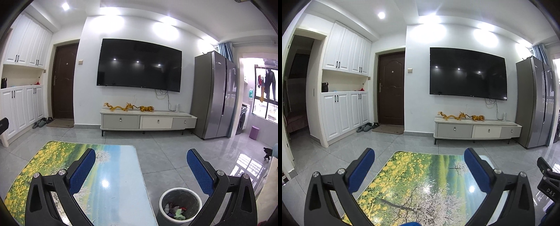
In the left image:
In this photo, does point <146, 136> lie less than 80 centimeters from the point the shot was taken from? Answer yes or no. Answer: No
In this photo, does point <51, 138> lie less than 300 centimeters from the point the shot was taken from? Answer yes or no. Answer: Yes
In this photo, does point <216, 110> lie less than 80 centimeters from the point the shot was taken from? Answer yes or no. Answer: No
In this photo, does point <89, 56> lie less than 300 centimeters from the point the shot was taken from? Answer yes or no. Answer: Yes
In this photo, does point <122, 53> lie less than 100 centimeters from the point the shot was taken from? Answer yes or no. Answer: No
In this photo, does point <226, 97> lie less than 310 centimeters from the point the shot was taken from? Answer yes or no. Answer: Yes
